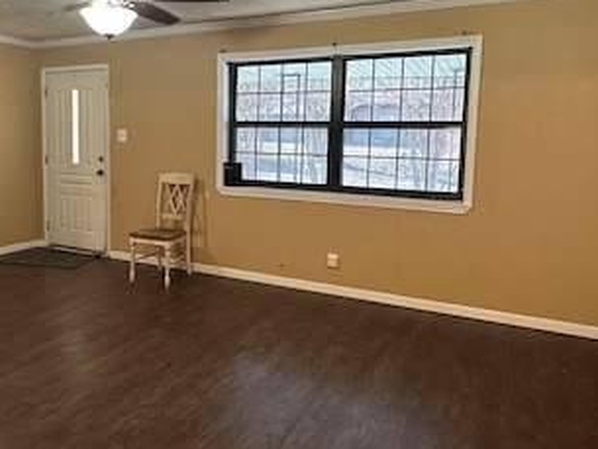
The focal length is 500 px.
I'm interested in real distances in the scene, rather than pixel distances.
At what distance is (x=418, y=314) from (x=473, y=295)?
446 millimetres

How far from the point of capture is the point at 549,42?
3796mm

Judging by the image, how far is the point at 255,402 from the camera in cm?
277

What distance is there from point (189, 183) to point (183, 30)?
1.53 metres

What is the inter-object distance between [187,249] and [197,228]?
245 millimetres

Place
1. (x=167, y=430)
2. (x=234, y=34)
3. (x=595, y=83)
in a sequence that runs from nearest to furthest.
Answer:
1. (x=167, y=430)
2. (x=595, y=83)
3. (x=234, y=34)

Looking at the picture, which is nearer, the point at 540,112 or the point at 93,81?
the point at 540,112

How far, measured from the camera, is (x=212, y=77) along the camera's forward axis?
4776 mm

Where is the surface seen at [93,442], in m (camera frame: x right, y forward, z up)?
(-0.97, 2.31, -1.00)

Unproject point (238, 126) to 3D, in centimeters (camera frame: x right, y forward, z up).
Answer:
(-64, 492, 100)

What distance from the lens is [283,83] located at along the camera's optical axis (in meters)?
4.68

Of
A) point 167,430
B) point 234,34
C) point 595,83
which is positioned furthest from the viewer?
point 234,34

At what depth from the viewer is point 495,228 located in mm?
4110

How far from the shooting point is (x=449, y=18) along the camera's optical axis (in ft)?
13.1

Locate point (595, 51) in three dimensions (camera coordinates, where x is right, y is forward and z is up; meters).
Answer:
(2.01, 3.71, 1.22)

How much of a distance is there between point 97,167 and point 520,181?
4228 millimetres

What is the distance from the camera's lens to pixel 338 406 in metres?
2.81

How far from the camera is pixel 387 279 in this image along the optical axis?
4.45m

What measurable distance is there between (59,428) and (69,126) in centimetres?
409

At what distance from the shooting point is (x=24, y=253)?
551 cm

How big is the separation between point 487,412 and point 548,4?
2825mm

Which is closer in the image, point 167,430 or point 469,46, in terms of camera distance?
point 167,430

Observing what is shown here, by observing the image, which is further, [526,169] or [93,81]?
[93,81]
